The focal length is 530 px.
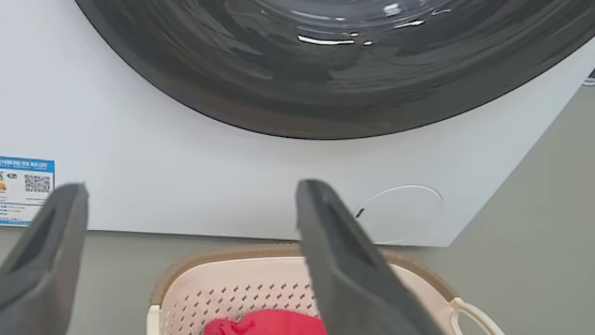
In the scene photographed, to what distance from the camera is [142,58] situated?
16.10 inches

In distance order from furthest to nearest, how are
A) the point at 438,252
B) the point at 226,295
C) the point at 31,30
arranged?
the point at 438,252
the point at 226,295
the point at 31,30

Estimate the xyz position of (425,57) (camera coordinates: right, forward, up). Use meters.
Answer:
(0.107, 0.463, 0.095)

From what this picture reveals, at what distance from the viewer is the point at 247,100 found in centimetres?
45.7

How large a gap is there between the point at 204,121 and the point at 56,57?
153 mm

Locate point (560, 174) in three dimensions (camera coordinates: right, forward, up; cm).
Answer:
(42.9, 95.5, -0.9)

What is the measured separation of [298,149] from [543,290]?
0.41 m

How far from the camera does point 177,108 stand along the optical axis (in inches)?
18.82

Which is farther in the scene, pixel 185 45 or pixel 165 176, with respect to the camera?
pixel 165 176

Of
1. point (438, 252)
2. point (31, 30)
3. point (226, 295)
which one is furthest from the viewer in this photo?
point (438, 252)

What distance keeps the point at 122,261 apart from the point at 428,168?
1.190 ft

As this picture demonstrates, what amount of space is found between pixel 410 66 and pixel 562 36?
0.12 meters

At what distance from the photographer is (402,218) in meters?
0.69

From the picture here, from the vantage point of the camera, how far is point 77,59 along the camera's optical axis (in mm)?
416

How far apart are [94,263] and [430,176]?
15.56 inches

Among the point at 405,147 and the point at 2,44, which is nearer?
the point at 2,44

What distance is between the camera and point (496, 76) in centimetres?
47.9

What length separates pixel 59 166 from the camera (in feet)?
1.65

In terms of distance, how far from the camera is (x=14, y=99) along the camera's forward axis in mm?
431

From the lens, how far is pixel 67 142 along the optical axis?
0.48 m

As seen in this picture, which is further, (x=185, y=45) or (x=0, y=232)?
(x=0, y=232)

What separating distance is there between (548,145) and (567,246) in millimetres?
241

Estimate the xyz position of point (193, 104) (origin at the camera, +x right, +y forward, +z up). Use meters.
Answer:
(-0.092, 0.451, 0.056)
